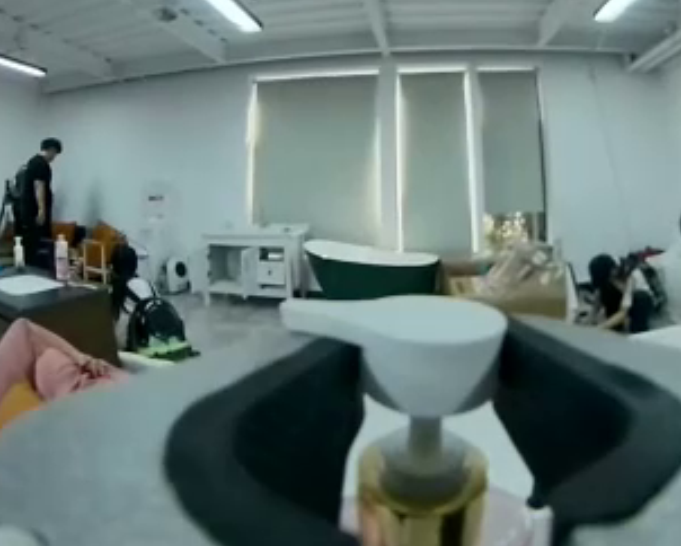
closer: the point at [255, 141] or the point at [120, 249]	The point at [120, 249]
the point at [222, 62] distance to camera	3.47 m
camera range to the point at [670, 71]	2.28 m
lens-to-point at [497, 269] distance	2.61 m
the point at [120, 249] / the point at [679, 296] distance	4.58 m
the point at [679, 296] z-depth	2.41 m
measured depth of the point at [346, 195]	3.84 m
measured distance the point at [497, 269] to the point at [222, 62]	3.70 m
